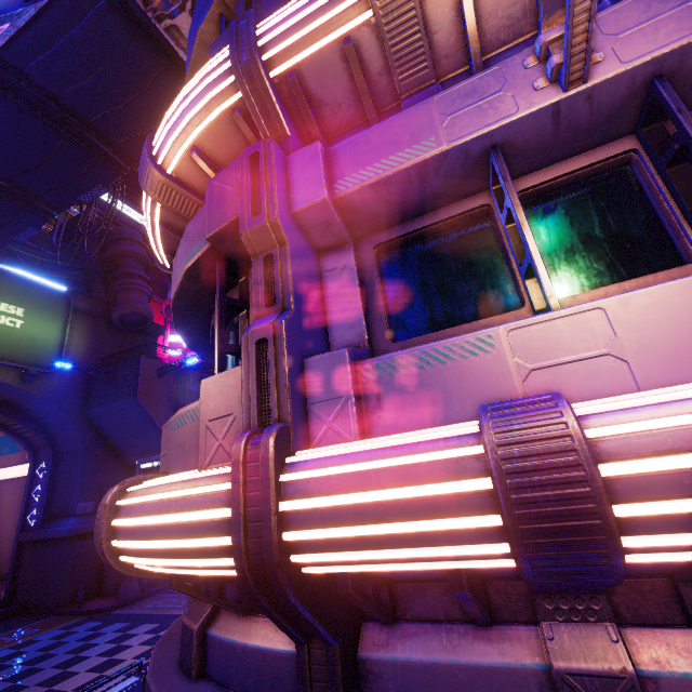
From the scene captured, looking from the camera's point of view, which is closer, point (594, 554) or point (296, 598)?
point (594, 554)

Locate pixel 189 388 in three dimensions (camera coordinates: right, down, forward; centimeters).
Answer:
(-1053, 288, 2333)

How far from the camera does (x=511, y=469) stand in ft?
5.16

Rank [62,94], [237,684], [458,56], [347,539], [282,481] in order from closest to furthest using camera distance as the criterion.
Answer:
[347,539] < [282,481] < [237,684] < [458,56] < [62,94]

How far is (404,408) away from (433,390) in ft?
0.78

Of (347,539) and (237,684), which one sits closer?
(347,539)

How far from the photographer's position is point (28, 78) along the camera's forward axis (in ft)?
30.7

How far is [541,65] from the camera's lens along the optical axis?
9.33 ft

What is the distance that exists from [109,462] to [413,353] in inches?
1080

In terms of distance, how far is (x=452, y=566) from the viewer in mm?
1798

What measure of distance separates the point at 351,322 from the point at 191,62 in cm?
627

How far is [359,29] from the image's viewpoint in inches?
138

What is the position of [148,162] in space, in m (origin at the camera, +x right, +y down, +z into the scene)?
(-2.68, -2.48, 4.69)

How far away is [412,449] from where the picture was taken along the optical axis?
192cm

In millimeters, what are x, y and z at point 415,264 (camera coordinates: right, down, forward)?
(726, -849, 3600)

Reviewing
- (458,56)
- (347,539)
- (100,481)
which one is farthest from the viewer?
(100,481)

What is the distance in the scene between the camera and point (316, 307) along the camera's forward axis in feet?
10.9

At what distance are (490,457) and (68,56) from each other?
1355 cm

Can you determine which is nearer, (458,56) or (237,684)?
(237,684)

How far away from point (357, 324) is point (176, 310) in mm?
3004

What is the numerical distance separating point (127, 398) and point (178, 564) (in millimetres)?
22467

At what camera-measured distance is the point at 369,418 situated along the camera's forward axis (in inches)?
102

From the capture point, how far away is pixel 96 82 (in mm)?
9719
